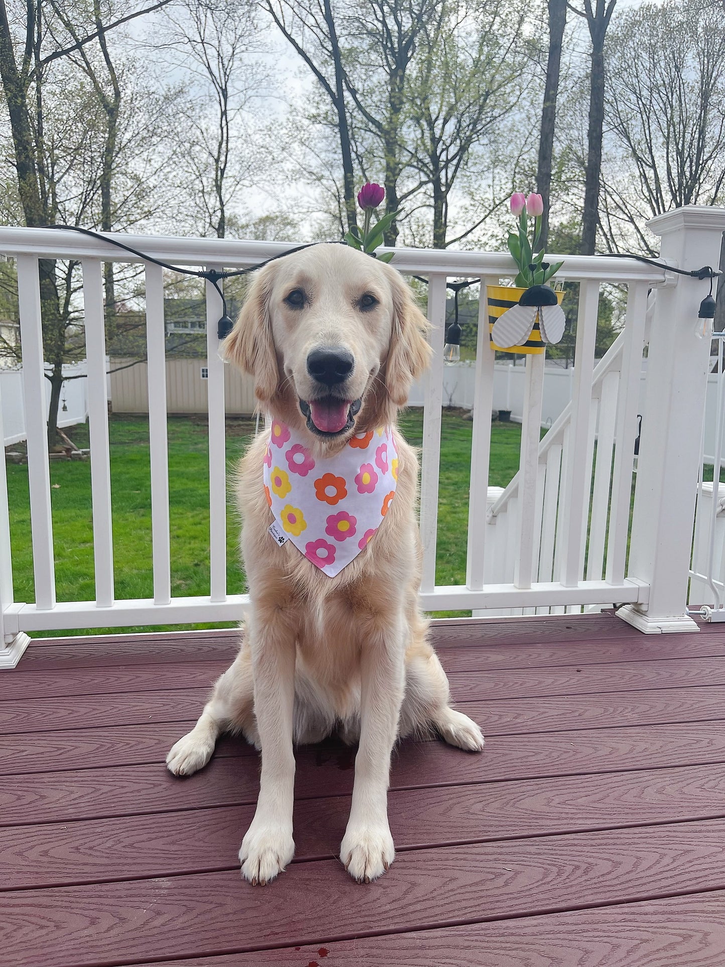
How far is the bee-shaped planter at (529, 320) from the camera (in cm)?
205.3
